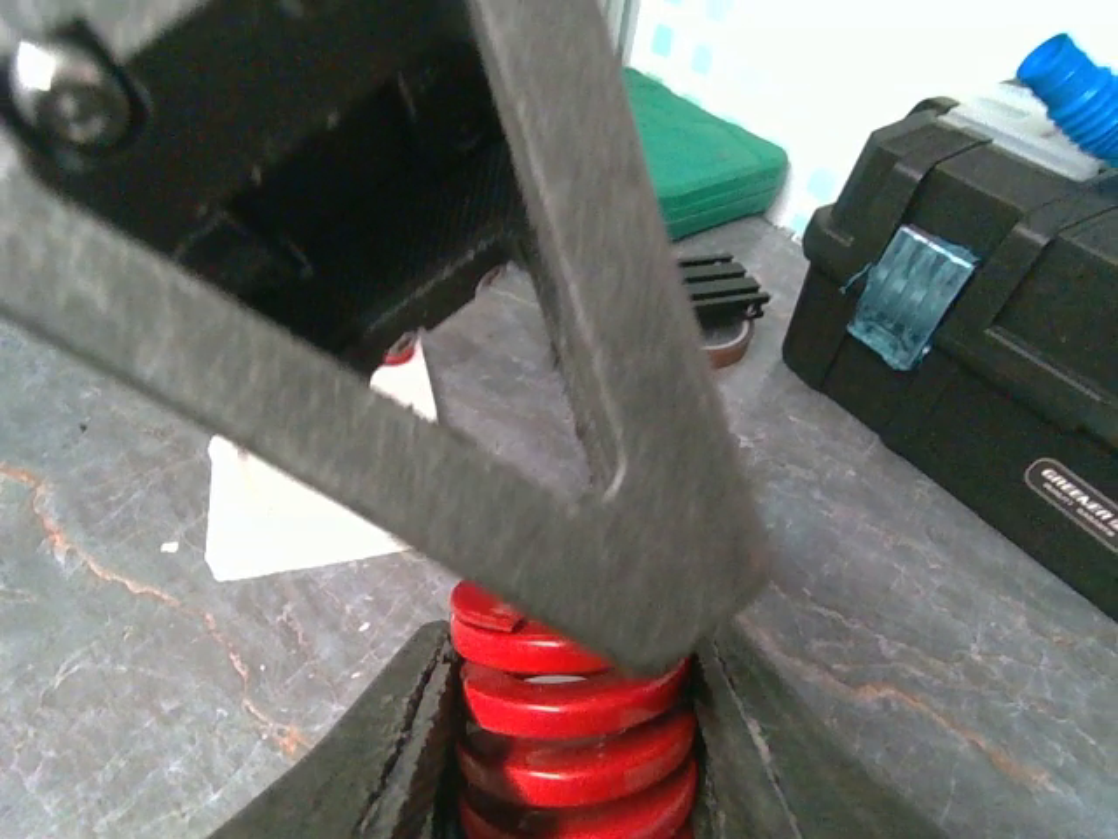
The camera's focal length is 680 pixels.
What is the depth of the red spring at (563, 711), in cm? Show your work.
Real size ≈ 2.6 cm
Edges: (469, 711), (689, 711)
Size in pixels = 689 − 469 = 220 px
Depth = focal length × real size / size in pixels = 680 × 2.6 / 220 = 8.0 cm
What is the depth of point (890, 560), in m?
0.37
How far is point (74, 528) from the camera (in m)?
0.33
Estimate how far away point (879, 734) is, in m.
0.30
